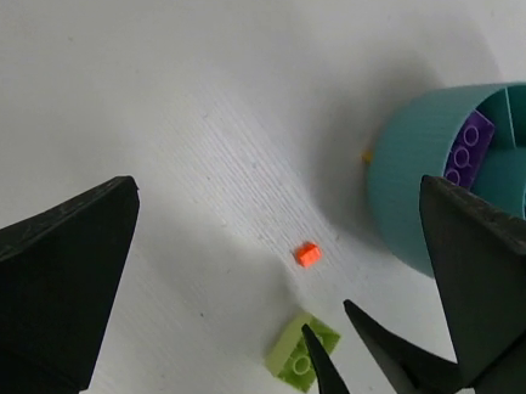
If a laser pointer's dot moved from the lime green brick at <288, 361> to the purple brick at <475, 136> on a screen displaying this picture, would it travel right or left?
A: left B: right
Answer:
B
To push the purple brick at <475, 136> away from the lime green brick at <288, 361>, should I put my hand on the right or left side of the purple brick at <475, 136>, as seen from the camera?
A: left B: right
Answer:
A
